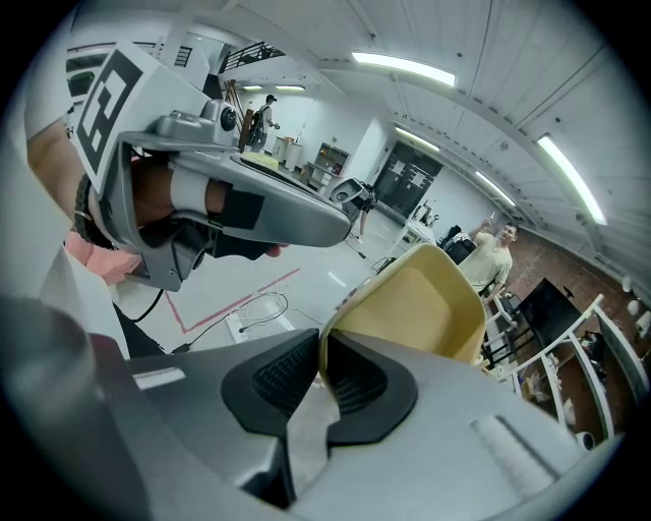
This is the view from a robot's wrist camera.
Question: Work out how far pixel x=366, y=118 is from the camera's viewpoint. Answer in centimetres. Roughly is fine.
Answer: That's 278 cm.

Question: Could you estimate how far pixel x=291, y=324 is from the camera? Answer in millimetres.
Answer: About 1157 mm.

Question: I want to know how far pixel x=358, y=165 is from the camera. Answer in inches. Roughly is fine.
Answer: 146 in from the camera.

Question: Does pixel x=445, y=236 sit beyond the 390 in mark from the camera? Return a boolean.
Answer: false

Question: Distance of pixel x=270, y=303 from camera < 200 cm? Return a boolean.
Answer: true

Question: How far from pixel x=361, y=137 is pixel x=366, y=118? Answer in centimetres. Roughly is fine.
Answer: Somewhere around 50 cm.

